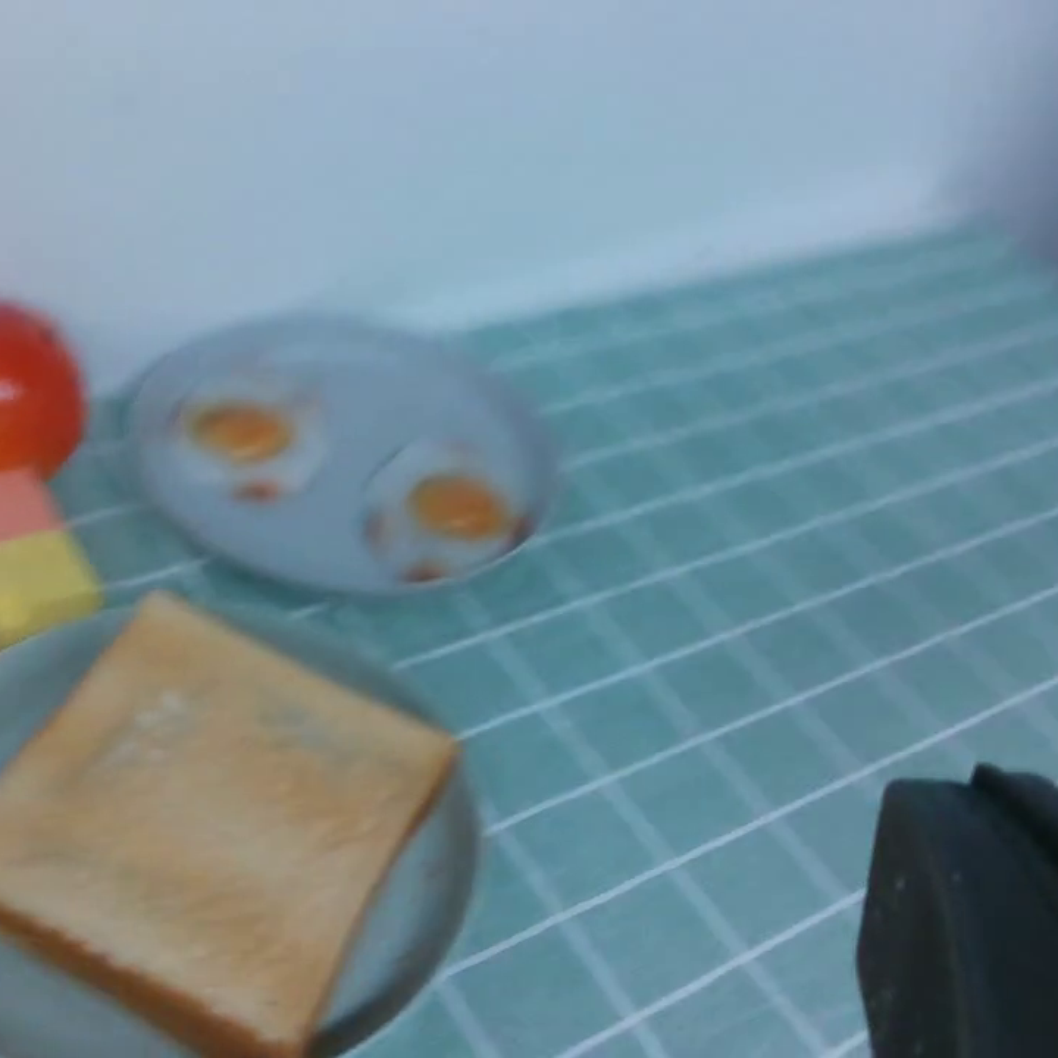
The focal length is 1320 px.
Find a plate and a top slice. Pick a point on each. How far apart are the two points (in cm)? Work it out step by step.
Plate: pixel (27, 1011), depth ≈ 37.2 cm
Top slice: pixel (178, 842), depth ≈ 37.2 cm
Gap in the image plane ≈ 6.3 cm
Depth gap = 37.2 - 37.2 = 0.0 cm
Straight-line distance = √(gap in the image plane² + depth gap²) = √(6.3² + 0.0²) = 6.3 cm
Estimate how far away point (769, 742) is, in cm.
52.2
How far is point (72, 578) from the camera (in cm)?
46.4
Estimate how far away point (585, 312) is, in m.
0.76
